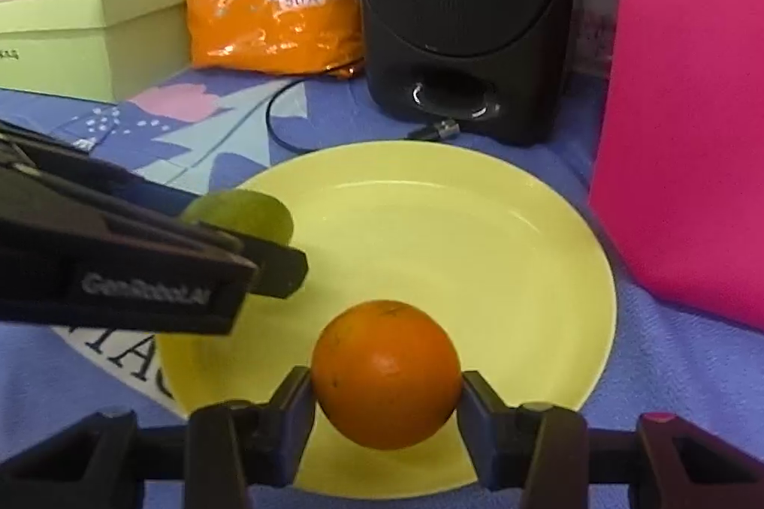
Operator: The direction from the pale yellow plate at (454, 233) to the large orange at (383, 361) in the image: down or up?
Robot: down
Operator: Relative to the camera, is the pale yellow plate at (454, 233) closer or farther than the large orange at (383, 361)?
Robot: farther
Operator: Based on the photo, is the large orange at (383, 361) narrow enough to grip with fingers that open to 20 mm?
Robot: no
